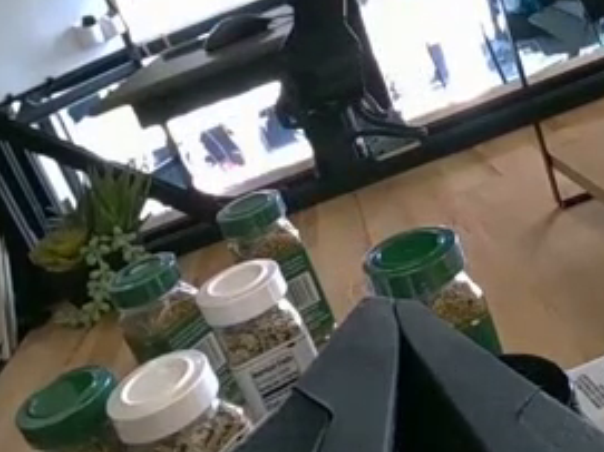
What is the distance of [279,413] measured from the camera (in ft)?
0.230

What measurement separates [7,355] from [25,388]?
109mm

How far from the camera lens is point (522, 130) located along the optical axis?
2.396 feet

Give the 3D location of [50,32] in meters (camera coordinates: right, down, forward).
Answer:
(-0.820, -0.635, 2.338)

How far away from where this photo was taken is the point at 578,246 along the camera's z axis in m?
0.481

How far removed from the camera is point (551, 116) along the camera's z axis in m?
0.759

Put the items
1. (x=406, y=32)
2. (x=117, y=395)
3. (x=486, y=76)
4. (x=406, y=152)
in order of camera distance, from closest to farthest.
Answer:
(x=117, y=395) → (x=406, y=152) → (x=486, y=76) → (x=406, y=32)

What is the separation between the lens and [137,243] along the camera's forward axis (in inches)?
29.10

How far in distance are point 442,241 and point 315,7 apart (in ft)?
1.298

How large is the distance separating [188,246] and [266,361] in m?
0.461

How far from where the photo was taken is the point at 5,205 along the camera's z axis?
0.747 meters

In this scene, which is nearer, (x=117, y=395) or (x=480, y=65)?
(x=117, y=395)

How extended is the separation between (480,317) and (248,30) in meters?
0.598

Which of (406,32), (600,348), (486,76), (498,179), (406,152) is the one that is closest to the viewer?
(600,348)

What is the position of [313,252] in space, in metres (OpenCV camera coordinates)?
(0.011, 0.023, 0.648)

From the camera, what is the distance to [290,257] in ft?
1.562

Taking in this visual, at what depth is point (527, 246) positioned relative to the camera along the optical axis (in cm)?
50.7

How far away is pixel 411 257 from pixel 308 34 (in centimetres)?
39.3

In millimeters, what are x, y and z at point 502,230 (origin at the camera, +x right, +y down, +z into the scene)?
(153, 3, 544)

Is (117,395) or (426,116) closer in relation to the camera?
(117,395)

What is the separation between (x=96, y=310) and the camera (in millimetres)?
710

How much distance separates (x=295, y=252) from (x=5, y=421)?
0.973 feet

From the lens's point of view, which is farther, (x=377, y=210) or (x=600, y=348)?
(x=377, y=210)
